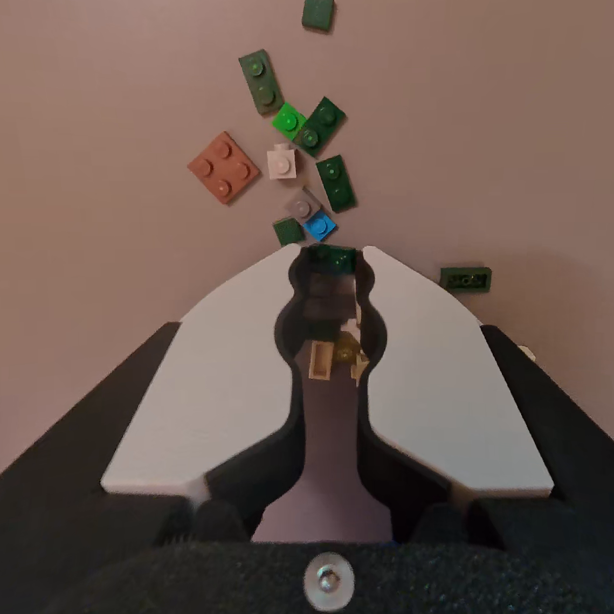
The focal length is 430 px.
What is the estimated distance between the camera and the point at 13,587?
56 mm

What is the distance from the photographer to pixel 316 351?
0.520 feet

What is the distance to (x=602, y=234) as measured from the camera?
0.14 m

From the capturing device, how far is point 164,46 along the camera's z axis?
125 mm

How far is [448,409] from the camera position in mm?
75

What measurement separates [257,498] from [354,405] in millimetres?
99

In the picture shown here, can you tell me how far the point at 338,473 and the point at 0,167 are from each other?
0.16 metres

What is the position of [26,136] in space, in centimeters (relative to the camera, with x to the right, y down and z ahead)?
(-8.6, -5.3, 13.8)

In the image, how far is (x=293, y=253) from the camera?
11.8 cm

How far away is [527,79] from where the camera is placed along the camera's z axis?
0.12m

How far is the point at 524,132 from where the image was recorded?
0.13 m

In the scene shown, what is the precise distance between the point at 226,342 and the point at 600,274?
12.8 centimetres

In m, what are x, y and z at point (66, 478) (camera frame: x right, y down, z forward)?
(-0.034, 0.025, 0.067)

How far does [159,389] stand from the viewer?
81 mm

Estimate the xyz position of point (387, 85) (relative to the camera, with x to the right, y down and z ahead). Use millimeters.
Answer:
(24, -66, 124)
